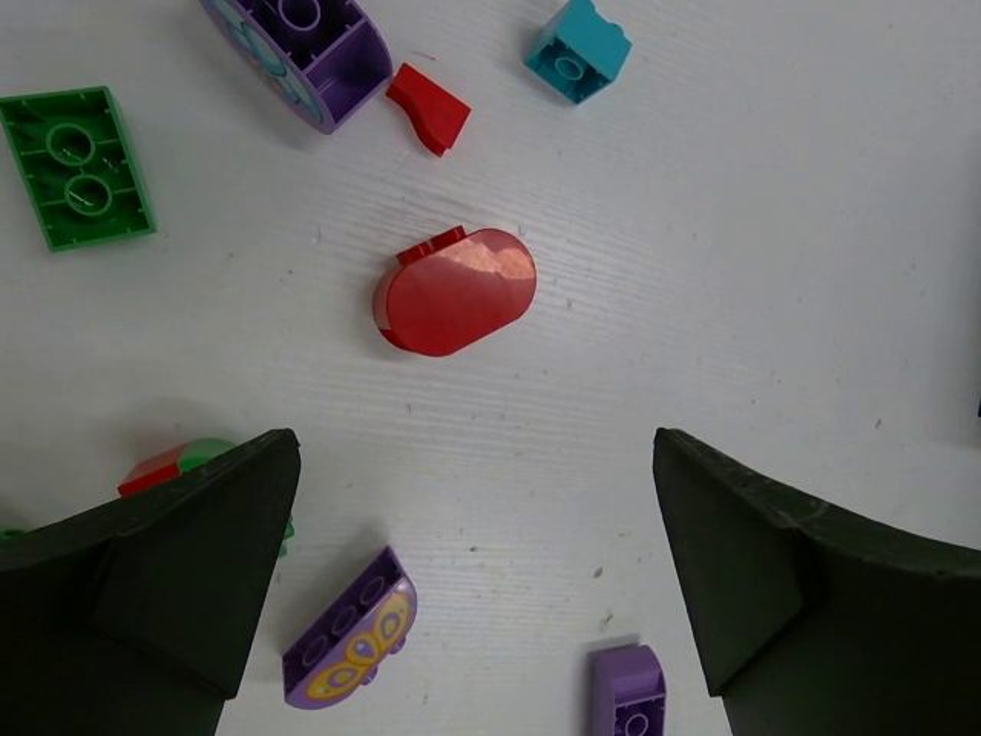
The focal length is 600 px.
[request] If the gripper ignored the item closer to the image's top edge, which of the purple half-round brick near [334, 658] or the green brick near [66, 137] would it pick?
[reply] The purple half-round brick
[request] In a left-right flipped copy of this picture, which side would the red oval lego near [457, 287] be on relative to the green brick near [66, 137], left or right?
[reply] Left
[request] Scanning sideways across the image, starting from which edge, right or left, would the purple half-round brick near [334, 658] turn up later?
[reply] Right
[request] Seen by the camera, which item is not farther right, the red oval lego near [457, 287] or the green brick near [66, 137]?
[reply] The green brick
